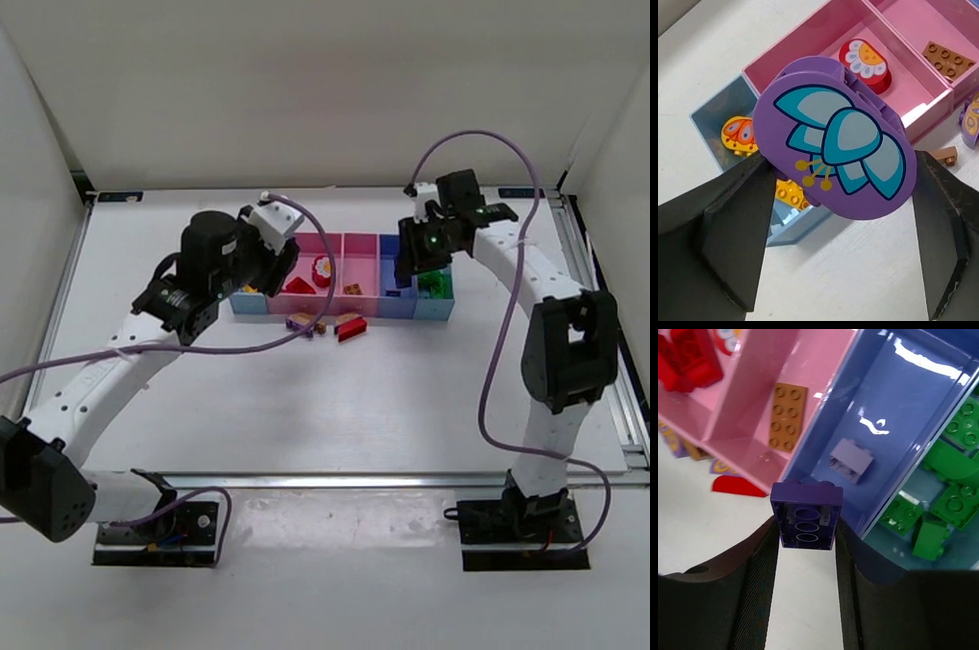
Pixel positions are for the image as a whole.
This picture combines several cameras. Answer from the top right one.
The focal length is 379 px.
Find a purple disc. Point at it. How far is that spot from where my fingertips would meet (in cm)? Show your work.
Where the fingertips would meet: pixel (844, 158), depth ≈ 14.9 cm
Purple disc: pixel (836, 132), depth ≈ 12.6 cm
Forward = object depth − fingertip depth = 12.6 − 14.9 = -2.3 cm
Right of the fingertips ≈ -0.2 cm
Down from the fingertips ≈ -1.1 cm
Total distance = √(forward² + right² + down²) = √((-2.3)² + (-0.2)² + (-1.1)²) = 2.6 cm
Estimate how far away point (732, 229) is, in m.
0.098
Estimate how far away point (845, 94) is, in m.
0.122
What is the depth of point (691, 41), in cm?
52.9
